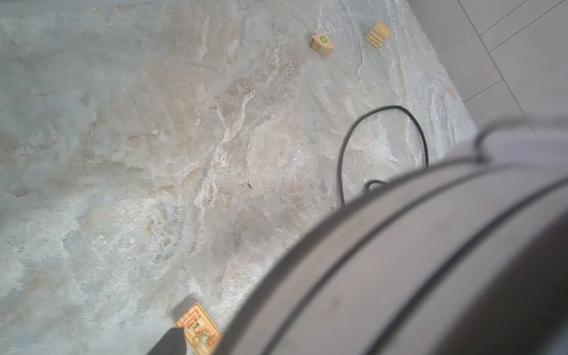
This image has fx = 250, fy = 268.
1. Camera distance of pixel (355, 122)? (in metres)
0.432
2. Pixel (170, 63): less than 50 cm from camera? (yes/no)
yes
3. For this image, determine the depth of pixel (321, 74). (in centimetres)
43.4
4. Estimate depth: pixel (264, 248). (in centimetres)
30.7
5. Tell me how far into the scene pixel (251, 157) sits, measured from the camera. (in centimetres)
33.6
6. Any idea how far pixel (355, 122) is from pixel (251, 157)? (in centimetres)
19.5
